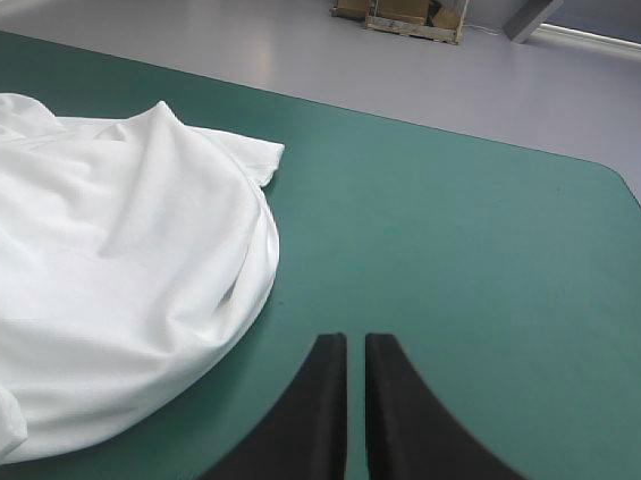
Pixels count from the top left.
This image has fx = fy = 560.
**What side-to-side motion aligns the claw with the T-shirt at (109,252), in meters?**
left: 0.158

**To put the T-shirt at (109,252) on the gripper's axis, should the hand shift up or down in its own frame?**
down

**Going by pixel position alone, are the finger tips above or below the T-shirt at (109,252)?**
below

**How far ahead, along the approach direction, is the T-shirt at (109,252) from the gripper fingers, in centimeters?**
23.9

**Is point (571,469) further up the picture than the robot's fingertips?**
no

